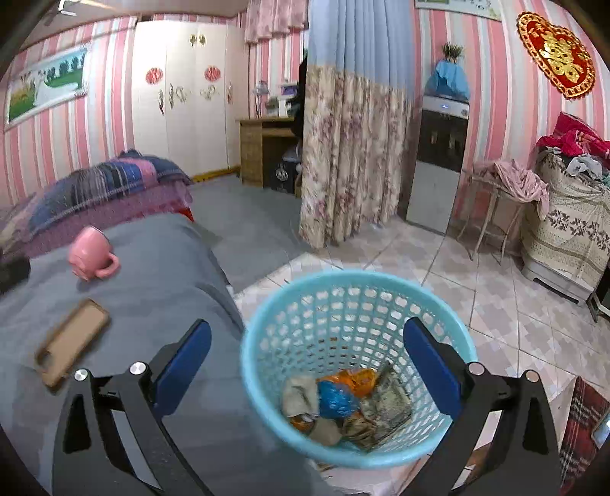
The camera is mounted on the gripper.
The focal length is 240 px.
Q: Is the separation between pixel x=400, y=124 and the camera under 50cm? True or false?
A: false
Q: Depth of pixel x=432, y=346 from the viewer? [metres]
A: About 0.081m.
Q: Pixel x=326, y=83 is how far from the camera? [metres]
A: Roughly 0.823m.
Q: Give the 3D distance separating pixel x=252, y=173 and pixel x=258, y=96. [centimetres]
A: 103.7cm or so.
